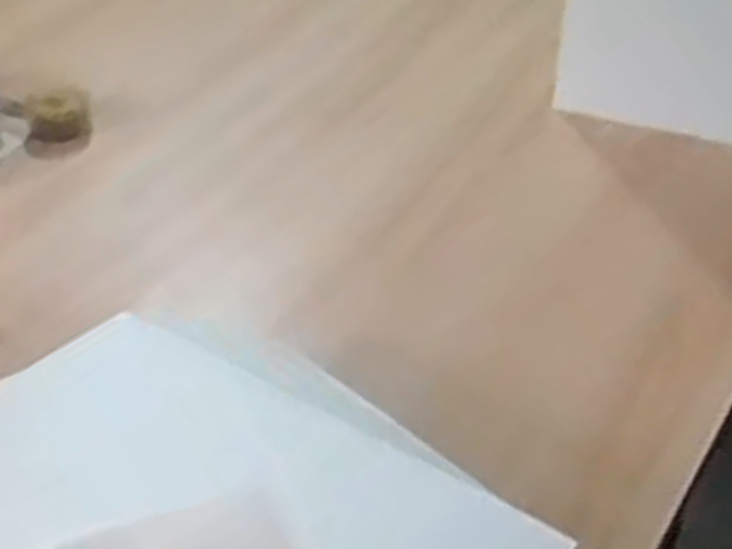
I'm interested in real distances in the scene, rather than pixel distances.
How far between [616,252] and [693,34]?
22.8 centimetres

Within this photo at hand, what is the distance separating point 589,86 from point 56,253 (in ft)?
1.965

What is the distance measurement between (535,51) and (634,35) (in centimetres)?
15.6

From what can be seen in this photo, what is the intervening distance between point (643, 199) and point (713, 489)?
93.5 centimetres

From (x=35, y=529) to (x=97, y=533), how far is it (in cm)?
3.9

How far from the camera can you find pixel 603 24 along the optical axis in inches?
50.80

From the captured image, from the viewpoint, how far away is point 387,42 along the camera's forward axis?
1.563 metres

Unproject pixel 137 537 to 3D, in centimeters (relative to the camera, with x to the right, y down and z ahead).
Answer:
(-13.6, 15.8, 68.3)

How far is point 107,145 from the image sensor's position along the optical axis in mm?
1320

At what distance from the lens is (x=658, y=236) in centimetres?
117.7

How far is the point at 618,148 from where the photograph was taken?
4.141ft

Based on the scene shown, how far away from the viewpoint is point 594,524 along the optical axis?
0.901 m

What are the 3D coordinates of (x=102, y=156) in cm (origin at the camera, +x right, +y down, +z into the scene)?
(-30.2, -13.7, 131.6)

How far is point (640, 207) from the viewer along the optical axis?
1208 millimetres

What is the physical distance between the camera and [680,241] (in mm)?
1164

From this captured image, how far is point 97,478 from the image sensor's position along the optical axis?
2.341 feet

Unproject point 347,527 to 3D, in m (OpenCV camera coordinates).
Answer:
(-0.013, 0.154, 0.712)
